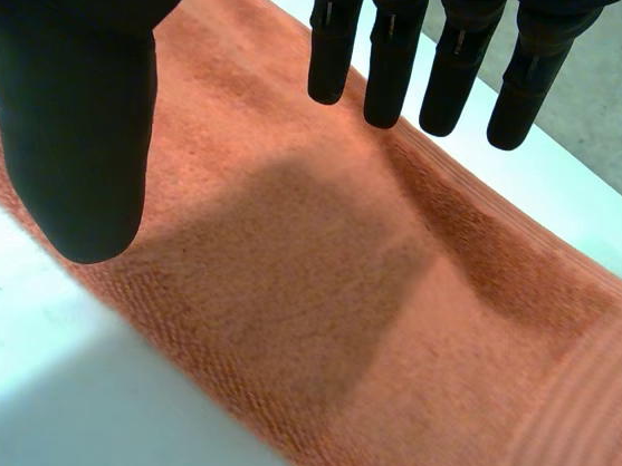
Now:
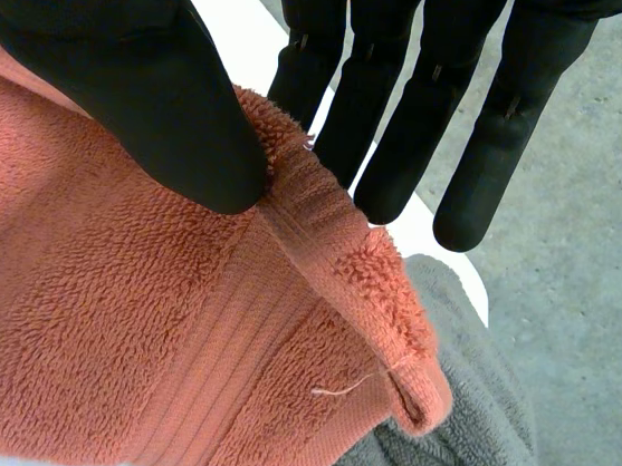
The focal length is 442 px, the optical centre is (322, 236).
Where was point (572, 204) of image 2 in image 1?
out of view
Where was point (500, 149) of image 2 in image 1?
moved
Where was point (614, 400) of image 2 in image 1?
out of view
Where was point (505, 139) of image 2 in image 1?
moved
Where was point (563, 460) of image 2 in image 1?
out of view
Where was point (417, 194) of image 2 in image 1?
out of view
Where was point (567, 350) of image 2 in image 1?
out of view
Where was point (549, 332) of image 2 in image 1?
out of view
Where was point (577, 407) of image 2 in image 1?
out of view
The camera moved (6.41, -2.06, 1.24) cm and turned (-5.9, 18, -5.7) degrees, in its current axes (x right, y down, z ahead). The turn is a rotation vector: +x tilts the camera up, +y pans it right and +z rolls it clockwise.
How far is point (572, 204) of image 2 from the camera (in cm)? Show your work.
In image 1: out of view, so can't triangulate
Estimated depth ≈ 55.4 cm
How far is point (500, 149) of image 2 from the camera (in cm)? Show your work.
In image 1: it moved, so can't triangulate
Estimated depth ≈ 11.6 cm
